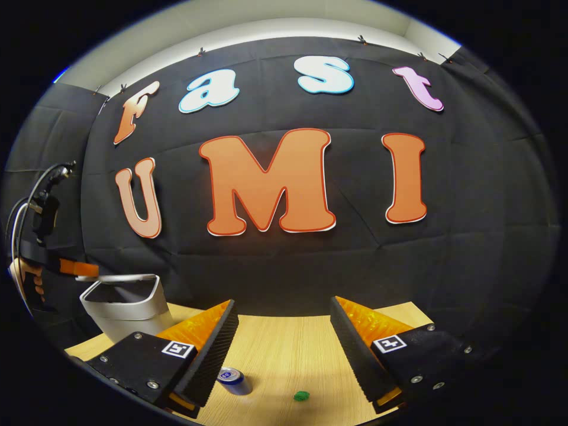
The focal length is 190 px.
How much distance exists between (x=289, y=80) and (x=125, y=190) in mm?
725

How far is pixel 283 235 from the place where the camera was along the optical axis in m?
0.550

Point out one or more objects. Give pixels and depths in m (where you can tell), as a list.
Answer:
- wooden table [287,349]: 0.420 m
- white desktop bin [125,313]
- small green crumpled paper [301,396]
- blue pop can [234,380]

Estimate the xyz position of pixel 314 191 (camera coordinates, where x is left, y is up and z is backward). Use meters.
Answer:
(-0.085, 0.068, -0.521)

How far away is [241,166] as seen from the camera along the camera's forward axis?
0.521 m

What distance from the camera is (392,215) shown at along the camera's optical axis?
520 millimetres

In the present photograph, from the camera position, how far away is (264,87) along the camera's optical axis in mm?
506

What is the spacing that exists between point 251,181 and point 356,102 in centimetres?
44.7

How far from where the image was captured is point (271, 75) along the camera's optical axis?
1.634ft

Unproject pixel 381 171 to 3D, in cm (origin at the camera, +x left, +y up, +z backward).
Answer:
(-29.2, 14.1, -50.7)

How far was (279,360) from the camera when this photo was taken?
1.218ft

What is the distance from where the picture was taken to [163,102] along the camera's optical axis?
50.7 cm

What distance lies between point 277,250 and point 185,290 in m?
0.385

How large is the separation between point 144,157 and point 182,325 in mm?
674

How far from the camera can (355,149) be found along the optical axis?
502 millimetres
